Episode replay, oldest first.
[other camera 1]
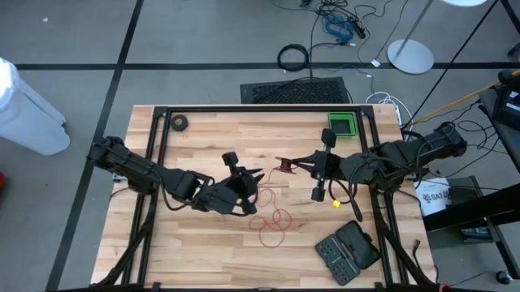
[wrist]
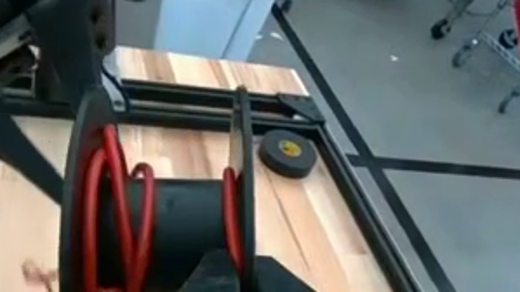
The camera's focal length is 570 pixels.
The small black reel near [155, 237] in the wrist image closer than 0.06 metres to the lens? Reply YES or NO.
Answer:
NO.
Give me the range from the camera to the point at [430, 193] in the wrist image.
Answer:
Roughly 2.27 metres.
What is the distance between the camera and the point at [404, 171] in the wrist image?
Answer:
Roughly 2.33 metres.
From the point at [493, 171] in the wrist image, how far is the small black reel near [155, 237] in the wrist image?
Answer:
Roughly 2.66 metres.
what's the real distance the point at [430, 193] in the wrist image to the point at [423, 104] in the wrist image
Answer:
Roughly 0.69 metres.
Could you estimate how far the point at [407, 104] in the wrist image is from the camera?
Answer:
Roughly 2.78 metres.
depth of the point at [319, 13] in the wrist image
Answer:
Roughly 3.28 metres.
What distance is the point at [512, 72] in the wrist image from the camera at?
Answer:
Roughly 3.33 metres.
